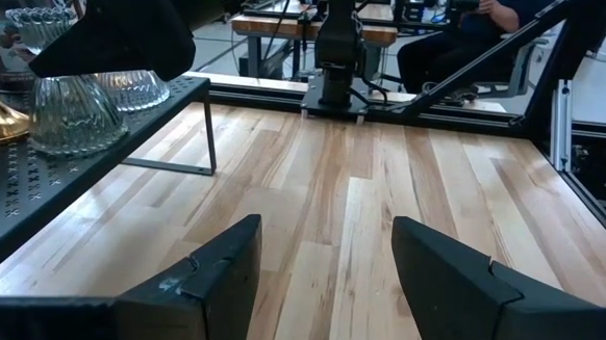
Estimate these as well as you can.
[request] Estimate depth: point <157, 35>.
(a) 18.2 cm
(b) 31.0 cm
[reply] (a) 18.2 cm
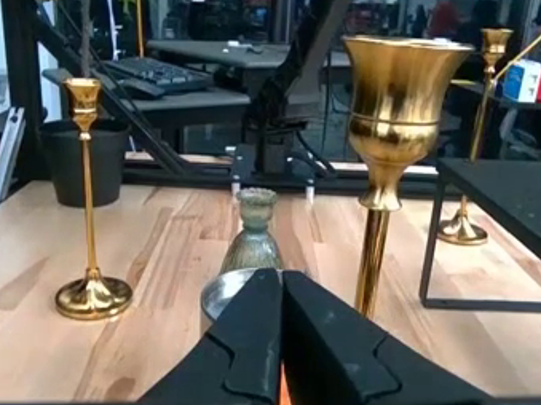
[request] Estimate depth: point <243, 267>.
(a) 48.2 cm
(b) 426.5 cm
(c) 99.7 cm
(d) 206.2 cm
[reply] (a) 48.2 cm
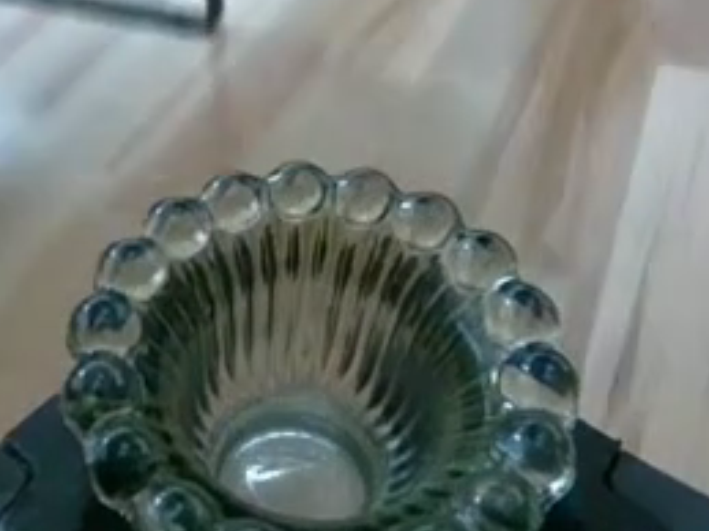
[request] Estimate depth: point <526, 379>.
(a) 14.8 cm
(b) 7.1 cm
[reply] (b) 7.1 cm
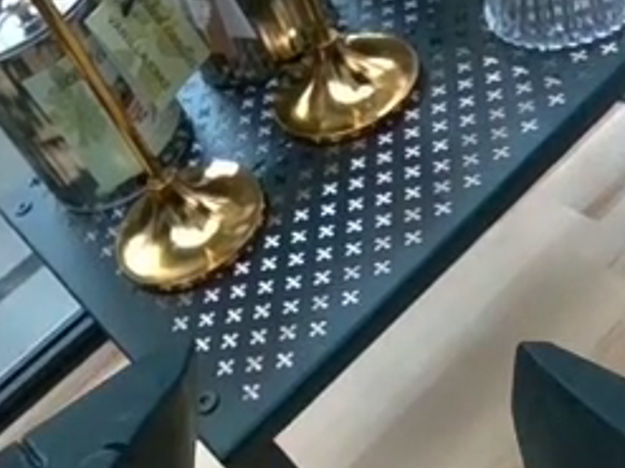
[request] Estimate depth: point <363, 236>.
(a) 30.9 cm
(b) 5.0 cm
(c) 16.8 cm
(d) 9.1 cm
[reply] (a) 30.9 cm
